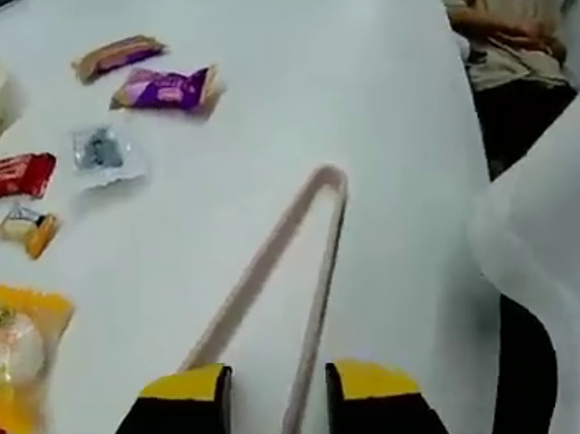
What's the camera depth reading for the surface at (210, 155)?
209 mm.
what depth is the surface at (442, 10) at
434 mm.
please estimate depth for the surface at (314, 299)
156 mm.
